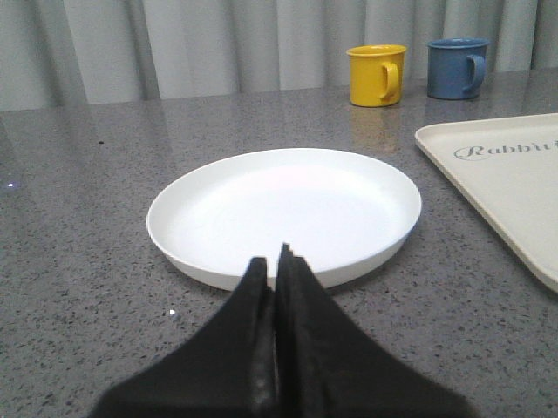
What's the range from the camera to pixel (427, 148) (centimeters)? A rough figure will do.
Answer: 37 centimeters
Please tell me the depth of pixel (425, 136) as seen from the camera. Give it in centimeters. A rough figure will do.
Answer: 42 centimeters
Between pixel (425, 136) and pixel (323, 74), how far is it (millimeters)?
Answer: 318 millimeters
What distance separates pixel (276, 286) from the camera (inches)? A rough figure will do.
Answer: 5 inches
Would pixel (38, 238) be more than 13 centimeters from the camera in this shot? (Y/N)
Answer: Y
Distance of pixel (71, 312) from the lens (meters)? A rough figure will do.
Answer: 0.23 meters
